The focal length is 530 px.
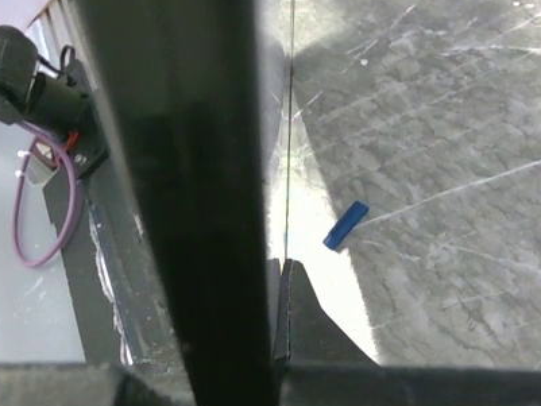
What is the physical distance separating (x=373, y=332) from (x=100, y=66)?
334mm

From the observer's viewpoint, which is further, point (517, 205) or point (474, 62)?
point (474, 62)

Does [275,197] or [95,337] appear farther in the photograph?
[95,337]

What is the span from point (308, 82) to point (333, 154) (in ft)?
0.27

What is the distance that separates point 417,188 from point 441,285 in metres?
0.07

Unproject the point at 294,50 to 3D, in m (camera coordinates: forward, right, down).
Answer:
(0.491, 0.023, -0.141)

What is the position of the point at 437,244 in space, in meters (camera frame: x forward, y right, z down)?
(0.347, 0.111, 0.028)

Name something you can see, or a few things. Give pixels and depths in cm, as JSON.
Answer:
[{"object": "blue marker cap", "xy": [346, 224], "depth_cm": 39.0}, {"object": "dark bar", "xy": [169, 157], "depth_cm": 4.9}]

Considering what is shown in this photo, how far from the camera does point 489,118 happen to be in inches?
14.01

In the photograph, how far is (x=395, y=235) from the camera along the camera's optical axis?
1.205ft

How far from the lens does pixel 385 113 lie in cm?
40.7

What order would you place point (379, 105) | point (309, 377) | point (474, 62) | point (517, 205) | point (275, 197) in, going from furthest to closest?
point (275, 197), point (379, 105), point (474, 62), point (517, 205), point (309, 377)

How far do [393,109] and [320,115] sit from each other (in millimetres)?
67

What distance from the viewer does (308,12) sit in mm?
497

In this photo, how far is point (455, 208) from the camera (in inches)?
13.71

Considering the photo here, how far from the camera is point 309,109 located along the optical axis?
1.494ft

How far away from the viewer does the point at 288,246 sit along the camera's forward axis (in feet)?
1.38

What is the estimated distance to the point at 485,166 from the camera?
1.137 feet
